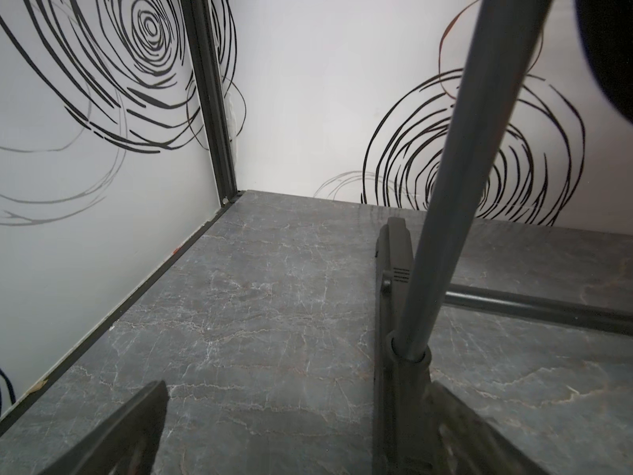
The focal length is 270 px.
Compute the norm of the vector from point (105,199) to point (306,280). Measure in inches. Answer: 10.3 inches or so.
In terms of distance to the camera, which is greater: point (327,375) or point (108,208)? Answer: point (108,208)
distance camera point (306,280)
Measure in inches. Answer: Point (306,280) sits about 12.4 inches away.
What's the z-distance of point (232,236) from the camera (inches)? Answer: Close to 15.1 inches.
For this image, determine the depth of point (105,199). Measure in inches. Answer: 11.9 inches from the camera.
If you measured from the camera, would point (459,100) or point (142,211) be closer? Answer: I'd say point (459,100).
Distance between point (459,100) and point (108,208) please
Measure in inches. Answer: Somewhere around 14.6 inches.
